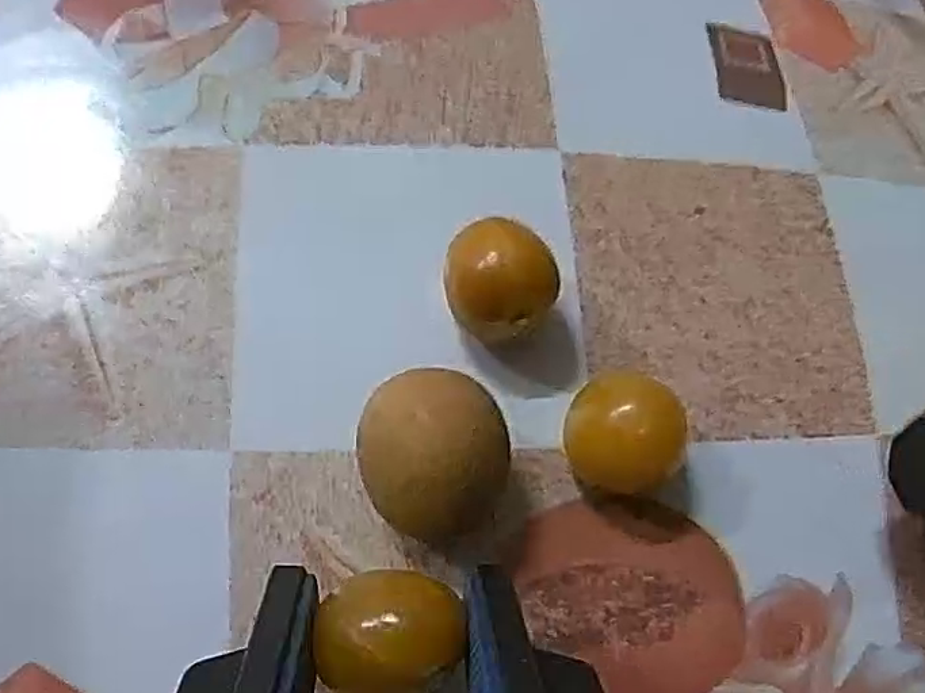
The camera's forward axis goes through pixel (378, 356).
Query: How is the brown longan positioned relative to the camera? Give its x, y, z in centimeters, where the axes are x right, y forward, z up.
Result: (0.6, 12.7, -1.2)
